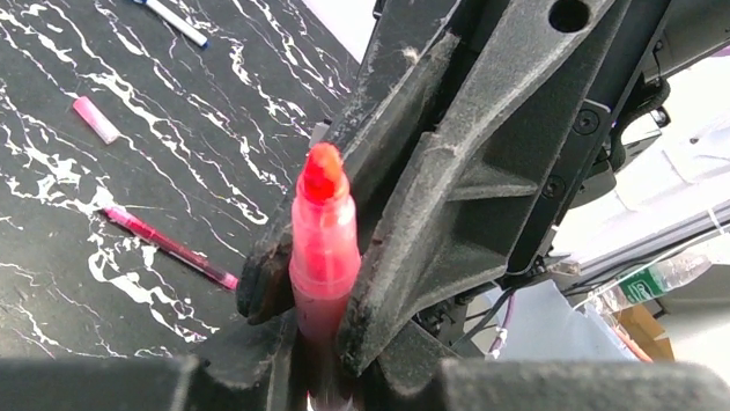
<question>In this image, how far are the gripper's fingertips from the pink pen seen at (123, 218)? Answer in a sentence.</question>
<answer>The pink pen seen at (123, 218) is 26.1 cm away.</answer>
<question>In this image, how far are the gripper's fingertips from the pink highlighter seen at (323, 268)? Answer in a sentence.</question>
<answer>The pink highlighter seen at (323, 268) is 7.4 cm away.</answer>
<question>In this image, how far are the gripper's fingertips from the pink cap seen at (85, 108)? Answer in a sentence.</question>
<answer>The pink cap seen at (85, 108) is 32.1 cm away.</answer>
